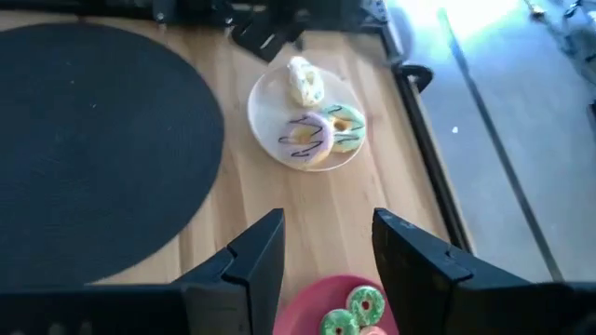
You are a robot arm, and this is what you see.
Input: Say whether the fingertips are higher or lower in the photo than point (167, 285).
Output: In the photo, the fingertips appear higher than point (167, 285).
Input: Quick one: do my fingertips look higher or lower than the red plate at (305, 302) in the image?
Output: In the image, the fingertips appear higher than the red plate at (305, 302).
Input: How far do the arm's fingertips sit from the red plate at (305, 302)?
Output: 0.33 metres, roughly.
